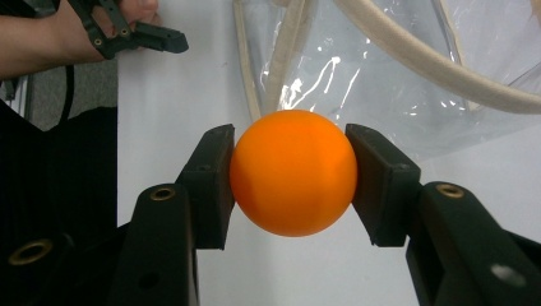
Does the orange ball fit in 0.03 metres of space side to side? (Y/N)
Answer: N
